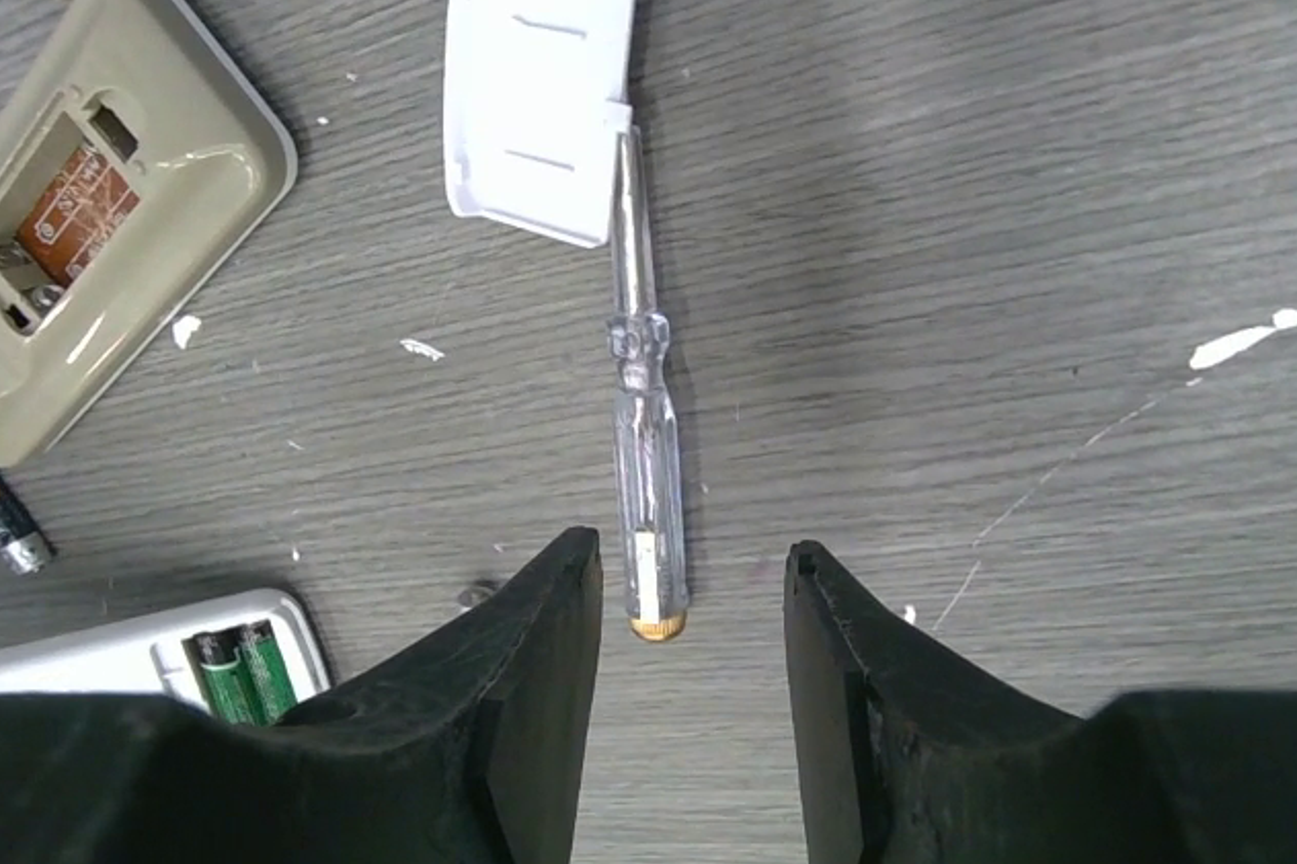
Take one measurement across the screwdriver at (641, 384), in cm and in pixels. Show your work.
Real size ≈ 10.6 cm
Opposite edges: (624, 132), (659, 638)
Size in pixels = √((659 − 624)² + (638 − 132)²) = 507 px
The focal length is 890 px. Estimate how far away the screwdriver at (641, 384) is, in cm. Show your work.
Distance = focal length × real size / size in pixels = 890 × 10.6 / 507 = 18.6 cm
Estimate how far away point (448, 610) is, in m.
0.229
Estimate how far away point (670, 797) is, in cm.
23.7
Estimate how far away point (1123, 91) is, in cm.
14.7
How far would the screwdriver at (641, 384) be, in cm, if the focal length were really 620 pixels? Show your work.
Distance = focal length × real size / size in pixels = 620 × 10.6 / 507 = 13.0 cm
